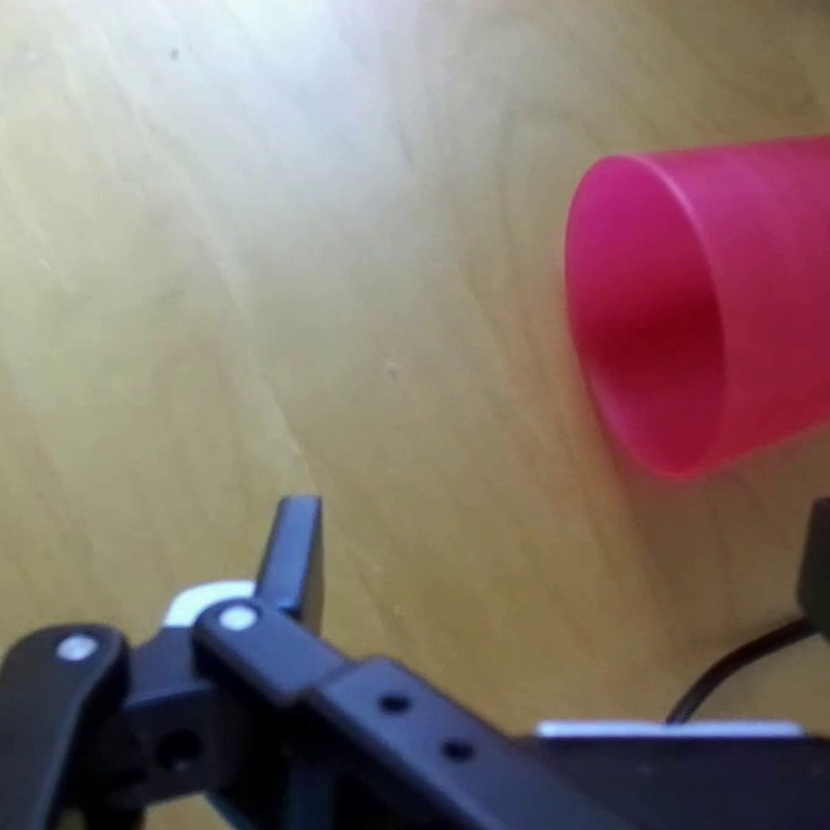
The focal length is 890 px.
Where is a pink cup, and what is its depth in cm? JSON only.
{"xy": [797, 269], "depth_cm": 17.6}
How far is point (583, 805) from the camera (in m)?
0.07
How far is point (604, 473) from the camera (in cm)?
24.1
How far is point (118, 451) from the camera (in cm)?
23.9
